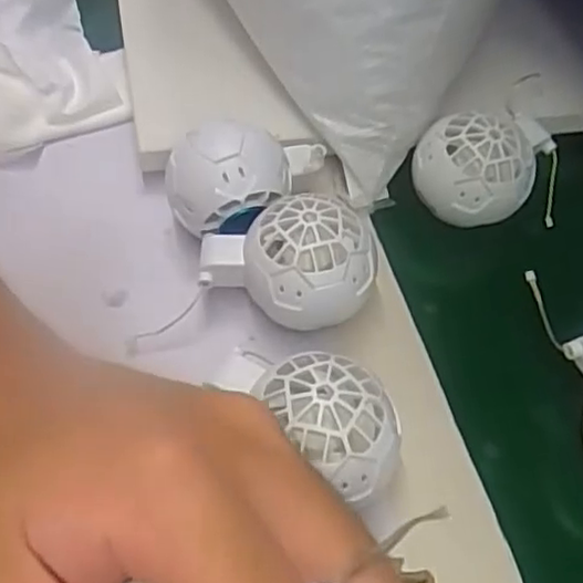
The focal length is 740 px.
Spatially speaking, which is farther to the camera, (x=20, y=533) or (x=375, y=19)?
(x=375, y=19)

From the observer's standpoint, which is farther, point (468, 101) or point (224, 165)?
point (468, 101)

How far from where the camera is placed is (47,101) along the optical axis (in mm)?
421

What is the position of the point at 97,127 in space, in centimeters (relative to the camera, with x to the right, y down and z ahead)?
(-11.8, -9.9, 43.3)

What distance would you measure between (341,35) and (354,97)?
0.03 meters

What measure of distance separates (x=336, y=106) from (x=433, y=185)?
6.6 centimetres

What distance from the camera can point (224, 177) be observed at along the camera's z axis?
0.35 metres

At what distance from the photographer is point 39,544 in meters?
0.14

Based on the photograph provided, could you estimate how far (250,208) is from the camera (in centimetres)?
35.5

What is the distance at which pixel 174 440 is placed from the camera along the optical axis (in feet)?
0.46

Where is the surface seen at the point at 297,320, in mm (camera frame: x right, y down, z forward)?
(2, 13, 348)

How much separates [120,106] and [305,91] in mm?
123

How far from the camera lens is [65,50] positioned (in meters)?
0.45

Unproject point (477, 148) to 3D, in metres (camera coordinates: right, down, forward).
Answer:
(0.095, -0.074, 0.381)

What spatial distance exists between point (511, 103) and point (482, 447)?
0.666ft

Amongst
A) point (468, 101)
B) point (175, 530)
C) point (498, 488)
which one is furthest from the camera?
point (468, 101)

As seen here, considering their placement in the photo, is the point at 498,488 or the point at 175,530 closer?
the point at 175,530

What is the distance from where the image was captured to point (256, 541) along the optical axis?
0.445 ft

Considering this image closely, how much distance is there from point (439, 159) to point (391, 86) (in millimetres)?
46

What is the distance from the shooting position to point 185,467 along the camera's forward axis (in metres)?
0.14

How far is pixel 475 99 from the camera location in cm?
41.5

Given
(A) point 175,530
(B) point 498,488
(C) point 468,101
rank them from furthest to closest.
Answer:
(C) point 468,101, (B) point 498,488, (A) point 175,530
